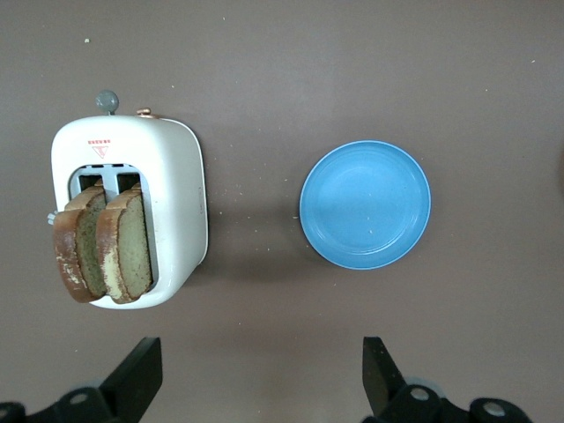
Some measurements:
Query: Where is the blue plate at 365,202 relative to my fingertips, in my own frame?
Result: Travel 0.135 meters to the right, 0.050 meters up and 0.373 meters forward.
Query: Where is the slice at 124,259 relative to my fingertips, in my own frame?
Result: Travel 0.145 meters to the left, 0.005 meters up and 0.165 meters forward.
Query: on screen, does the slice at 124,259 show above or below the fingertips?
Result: The slice at 124,259 appears above the fingertips in the photo.
